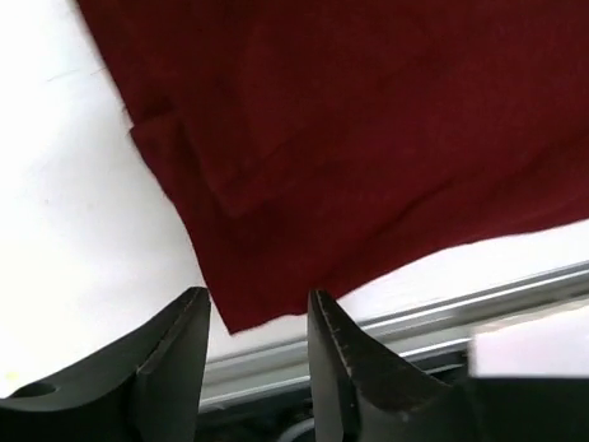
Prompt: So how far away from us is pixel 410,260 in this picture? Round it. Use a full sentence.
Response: In camera coordinates, pixel 410,260 has a depth of 0.24 meters.

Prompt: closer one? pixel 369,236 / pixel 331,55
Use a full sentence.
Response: Of pixel 369,236 and pixel 331,55, the one in front from the camera's view is pixel 331,55.

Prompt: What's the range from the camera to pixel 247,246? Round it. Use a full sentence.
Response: Relative to the camera, pixel 247,246 sits at a depth of 0.23 meters.

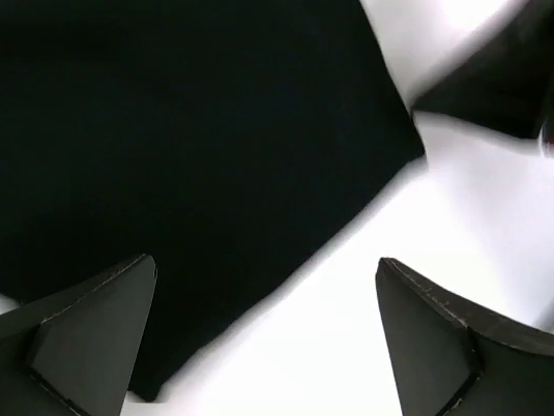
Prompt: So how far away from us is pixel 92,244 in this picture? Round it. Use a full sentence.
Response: In camera coordinates, pixel 92,244 has a depth of 0.23 meters.

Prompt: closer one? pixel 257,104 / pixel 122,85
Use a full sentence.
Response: Of pixel 257,104 and pixel 122,85, the one in front from the camera's view is pixel 122,85.

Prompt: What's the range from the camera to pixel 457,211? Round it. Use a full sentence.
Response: Relative to the camera, pixel 457,211 sits at a depth of 0.37 meters.

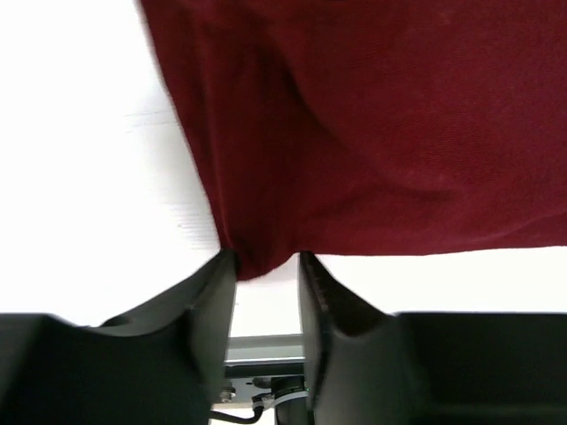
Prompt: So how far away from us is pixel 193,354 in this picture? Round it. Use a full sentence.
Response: In camera coordinates, pixel 193,354 has a depth of 0.09 meters.

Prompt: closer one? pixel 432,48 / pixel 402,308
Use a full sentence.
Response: Of pixel 432,48 and pixel 402,308, the one in front from the camera's view is pixel 432,48.

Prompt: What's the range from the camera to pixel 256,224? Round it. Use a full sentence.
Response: Relative to the camera, pixel 256,224 sits at a depth of 0.15 meters.

